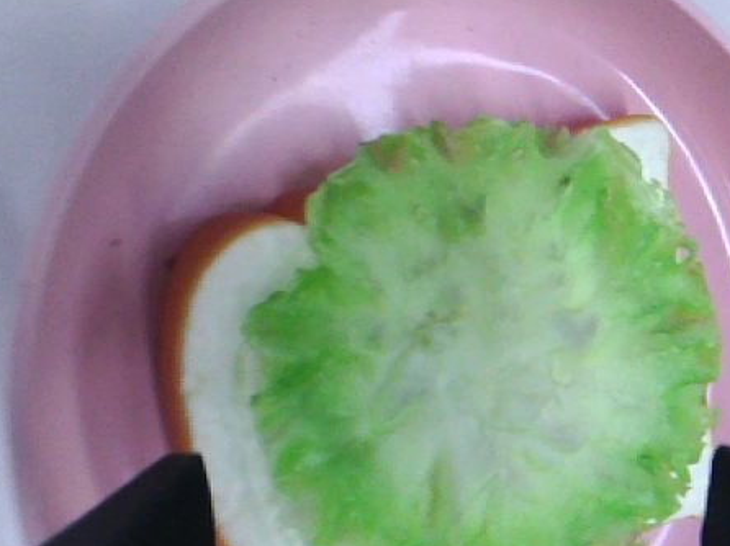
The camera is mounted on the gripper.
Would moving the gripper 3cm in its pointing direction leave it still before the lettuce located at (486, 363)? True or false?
True.

